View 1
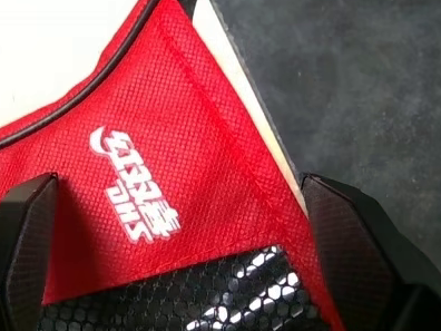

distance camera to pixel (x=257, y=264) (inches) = 5.7
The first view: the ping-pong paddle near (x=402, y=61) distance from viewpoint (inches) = 5.7
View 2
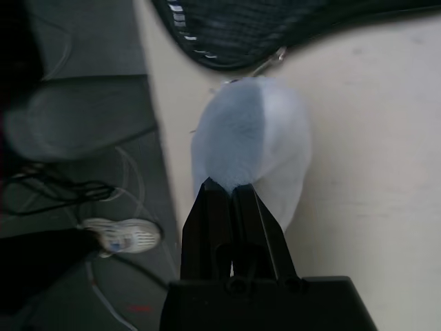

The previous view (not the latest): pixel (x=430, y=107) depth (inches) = 5.7
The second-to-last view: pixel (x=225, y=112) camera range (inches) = 5.6
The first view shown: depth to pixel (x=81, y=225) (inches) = 5.7
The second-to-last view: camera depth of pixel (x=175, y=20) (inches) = 5.7
